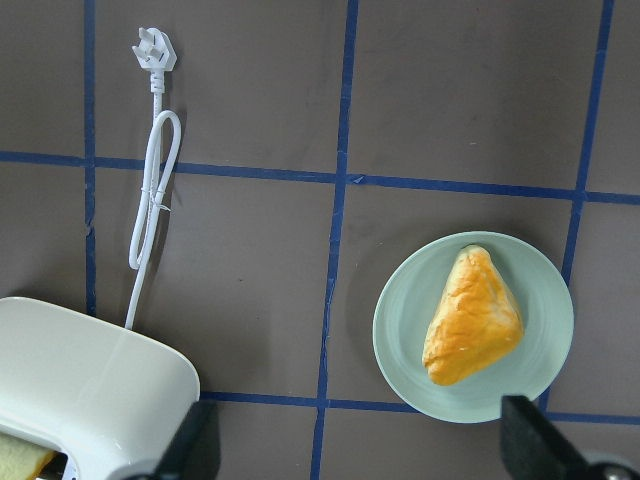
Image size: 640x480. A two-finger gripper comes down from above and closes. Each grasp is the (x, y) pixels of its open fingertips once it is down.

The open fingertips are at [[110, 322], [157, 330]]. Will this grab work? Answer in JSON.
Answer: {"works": false, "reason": "off_balance"}

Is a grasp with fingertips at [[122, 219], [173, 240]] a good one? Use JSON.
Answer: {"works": true}

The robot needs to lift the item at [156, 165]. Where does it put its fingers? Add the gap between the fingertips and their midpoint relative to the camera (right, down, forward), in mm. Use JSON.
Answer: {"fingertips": [[129, 218], [168, 228]], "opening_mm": 39, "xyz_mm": [-175, -13, 457]}

